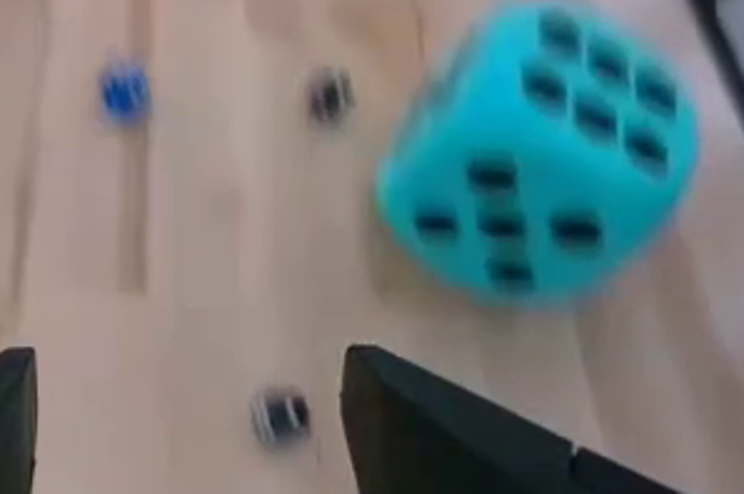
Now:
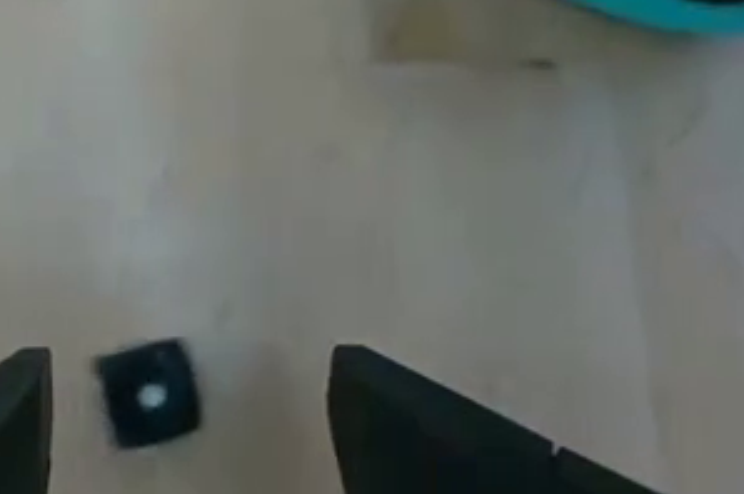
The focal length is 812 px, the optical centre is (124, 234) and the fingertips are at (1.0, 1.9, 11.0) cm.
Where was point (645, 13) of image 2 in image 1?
[486, 293]
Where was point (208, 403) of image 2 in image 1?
[312, 426]
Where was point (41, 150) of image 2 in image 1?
[229, 309]
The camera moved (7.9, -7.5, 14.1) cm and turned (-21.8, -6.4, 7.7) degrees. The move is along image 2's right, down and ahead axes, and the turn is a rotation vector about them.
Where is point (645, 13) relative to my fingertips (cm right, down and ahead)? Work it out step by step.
In image 1: (486, 293)
Lens distortion: small
Corrected for the turn = (486, 293) rotated by (21.8, 6.4, -7.7) degrees = (611, -94)
Disparity in y = -94 - 13 = -107 px
Pixels from centre = -94 - 234 = -328 px
Depth = (focal length * move down - pixels from centre * move ahead) / disparity = (812 * (-7.5) - (-328) * 14.1) / (-107) = (-6090 - (-4624.8)) / (-107) = -1465.2 / (-107) = 13.7 cm
Right of the camera = (x - centre x) * depth / focal length = (645 - 124) * 13.7 / 812 = 8.8 cm
Down from the camera = (y - centre y) * depth / focal length = (13 - 234) * 13.7 / 812 = -3.7 cm
From the fingertips = (right, down, depth) - fingertips = (8.8, -3.7, 13.7) - (1.0, 1.9, 11.0) = (7.8, -5.6, 2.7) cm
If I closed now, would that point be between the fingertips? no
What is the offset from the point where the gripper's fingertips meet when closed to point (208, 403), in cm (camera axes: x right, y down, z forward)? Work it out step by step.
In image 1: (312, 426)
Lens distortion: small
Corrected for the turn = (312, 426) rotated by (21.8, 6.4, -7.7) degrees = (412, 80)
Disparity in y = 80 - 403 = -323 px
Pixels from centre = 80 - 234 = -154 px
Depth = (focal length * move down - pixels from centre * move ahead) / disparity = (812 * (-7.5) - (-154) * 14.1) / (-323) = (-6090 - (-2171.4)) / (-323) = -3918.6 / (-323) = 12.1 cm
Right of the camera = (x - centre x) * depth / focal length = (208 - 124) * 12.1 / 812 = 1.3 cm
Down from the camera = (y - centre y) * depth / focal length = (403 - 234) * 12.1 / 812 = 2.5 cm
From the fingertips = (right, down, depth) - fingertips = (1.3, 2.5, 12.1) - (1.0, 1.9, 11.0) = (0.3, 0.6, 1.1) cm
If I closed now, would that point be between the fingertips? maybe
